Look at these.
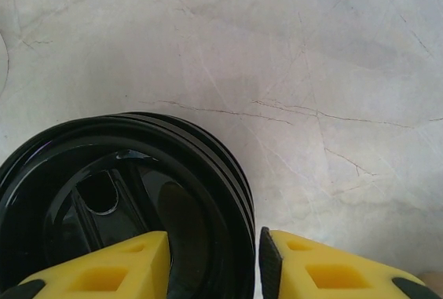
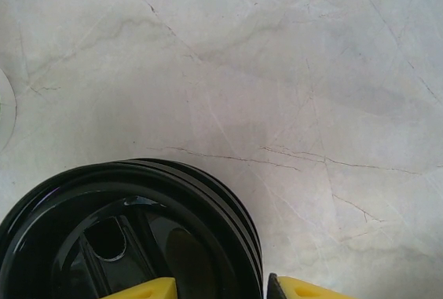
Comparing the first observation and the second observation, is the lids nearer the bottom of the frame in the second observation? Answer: yes
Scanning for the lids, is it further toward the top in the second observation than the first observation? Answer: no
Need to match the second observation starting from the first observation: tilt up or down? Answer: up
